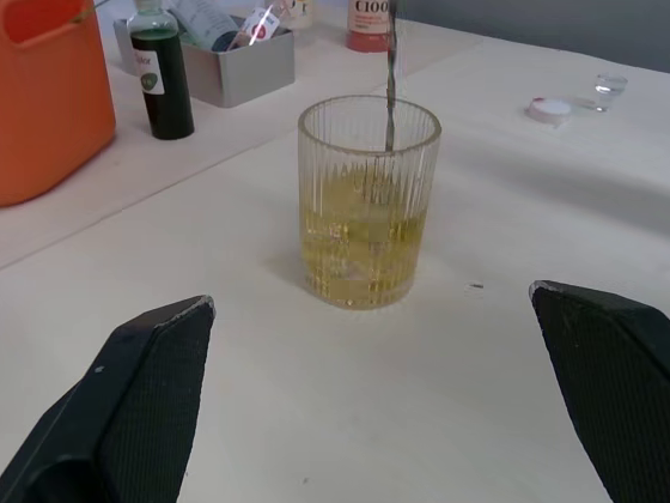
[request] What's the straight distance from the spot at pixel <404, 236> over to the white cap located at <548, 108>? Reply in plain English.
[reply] The distance of the spot at pixel <404, 236> from the white cap located at <548, 108> is about 0.30 m.
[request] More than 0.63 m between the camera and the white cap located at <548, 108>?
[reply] No.
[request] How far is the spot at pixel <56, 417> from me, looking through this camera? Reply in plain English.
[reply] The distance between the camera and the spot at pixel <56, 417> comes out to 0.06 m.
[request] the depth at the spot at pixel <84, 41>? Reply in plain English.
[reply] The z-distance from the camera to the spot at pixel <84, 41> is 0.34 m.
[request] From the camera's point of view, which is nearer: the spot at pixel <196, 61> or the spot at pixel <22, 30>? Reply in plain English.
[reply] Weighing the spot at pixel <196, 61> against the spot at pixel <22, 30> for camera distance, the nearer is the spot at pixel <22, 30>.
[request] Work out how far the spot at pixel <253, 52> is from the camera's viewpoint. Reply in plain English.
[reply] The z-distance from the camera to the spot at pixel <253, 52> is 0.46 m.
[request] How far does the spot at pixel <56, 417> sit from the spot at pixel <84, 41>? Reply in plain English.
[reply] Measured point to point, the spot at pixel <84, 41> and the spot at pixel <56, 417> are 0.36 m apart.
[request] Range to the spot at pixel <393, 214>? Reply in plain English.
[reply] The depth of the spot at pixel <393, 214> is 0.22 m.
